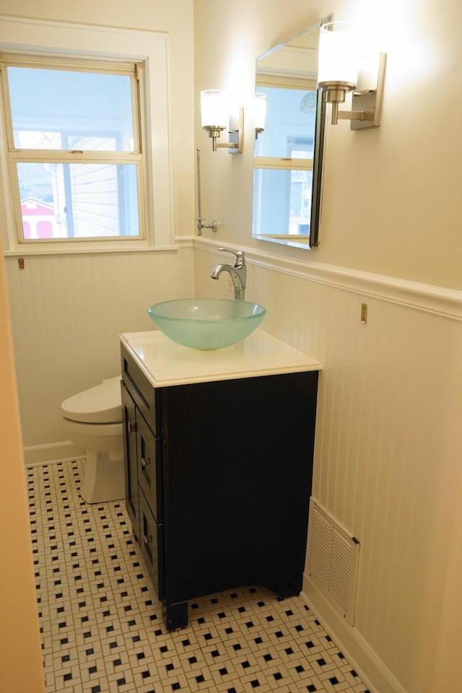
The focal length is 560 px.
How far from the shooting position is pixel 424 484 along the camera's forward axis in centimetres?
135

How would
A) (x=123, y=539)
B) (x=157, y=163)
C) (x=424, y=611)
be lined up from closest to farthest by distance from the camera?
(x=424, y=611) → (x=123, y=539) → (x=157, y=163)

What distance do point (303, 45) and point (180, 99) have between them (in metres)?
1.15

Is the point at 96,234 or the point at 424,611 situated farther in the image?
the point at 96,234

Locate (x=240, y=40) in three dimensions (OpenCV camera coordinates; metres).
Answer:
(0.04, -1.20, 2.19)

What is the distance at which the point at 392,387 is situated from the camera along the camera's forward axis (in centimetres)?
143

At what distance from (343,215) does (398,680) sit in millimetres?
1288

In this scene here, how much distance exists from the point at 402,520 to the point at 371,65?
3.78 ft

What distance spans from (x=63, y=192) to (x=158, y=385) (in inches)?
61.9

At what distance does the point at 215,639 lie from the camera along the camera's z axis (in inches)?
71.0

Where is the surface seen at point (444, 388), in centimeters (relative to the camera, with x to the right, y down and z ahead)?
(48, 10, 125)

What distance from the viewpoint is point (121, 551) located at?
226 centimetres

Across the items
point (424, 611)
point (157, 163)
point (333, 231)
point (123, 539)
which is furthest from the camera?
point (157, 163)

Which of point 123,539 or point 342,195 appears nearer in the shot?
point 342,195

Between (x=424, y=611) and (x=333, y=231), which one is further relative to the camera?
(x=333, y=231)

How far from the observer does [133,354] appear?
6.32 feet

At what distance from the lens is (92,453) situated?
255 centimetres

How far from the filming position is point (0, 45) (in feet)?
7.99

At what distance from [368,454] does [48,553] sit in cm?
141

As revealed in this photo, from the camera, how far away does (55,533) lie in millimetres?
2363

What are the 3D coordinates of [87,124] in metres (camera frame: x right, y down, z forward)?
(-0.70, -1.09, 2.73)

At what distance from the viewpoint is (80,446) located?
2.51 metres

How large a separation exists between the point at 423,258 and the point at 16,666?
3.69 feet
